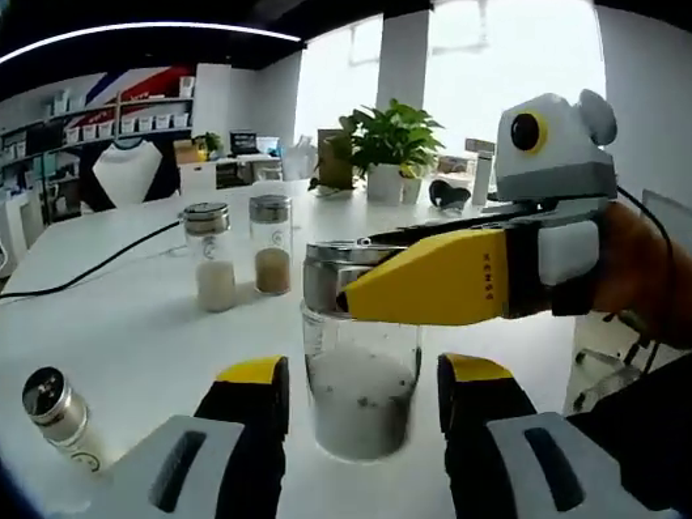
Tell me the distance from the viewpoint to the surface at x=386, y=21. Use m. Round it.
Roughly 2.2 meters.
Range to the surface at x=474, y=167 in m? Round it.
Looks like 1.7 meters.
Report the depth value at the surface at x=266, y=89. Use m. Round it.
Somewhere near 4.3 meters.
